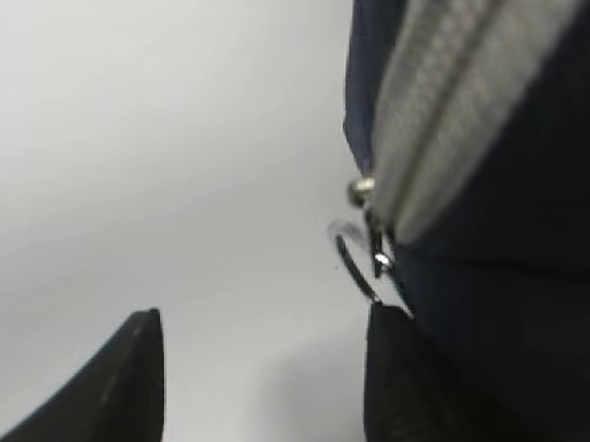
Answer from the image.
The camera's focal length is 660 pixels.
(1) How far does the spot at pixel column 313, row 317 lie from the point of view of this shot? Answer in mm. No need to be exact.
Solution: 198 millimeters
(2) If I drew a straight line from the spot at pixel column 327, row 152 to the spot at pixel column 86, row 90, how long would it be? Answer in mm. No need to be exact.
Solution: 94 millimeters
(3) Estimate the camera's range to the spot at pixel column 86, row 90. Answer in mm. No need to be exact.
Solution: 242 millimeters
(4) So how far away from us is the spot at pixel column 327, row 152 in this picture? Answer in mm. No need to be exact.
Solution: 221 millimeters
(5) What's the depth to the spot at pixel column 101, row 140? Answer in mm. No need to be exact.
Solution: 232 millimeters
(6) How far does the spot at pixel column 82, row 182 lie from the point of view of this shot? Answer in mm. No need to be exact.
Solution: 225 millimeters
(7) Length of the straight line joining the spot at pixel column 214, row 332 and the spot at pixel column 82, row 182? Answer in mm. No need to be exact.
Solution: 73 millimeters
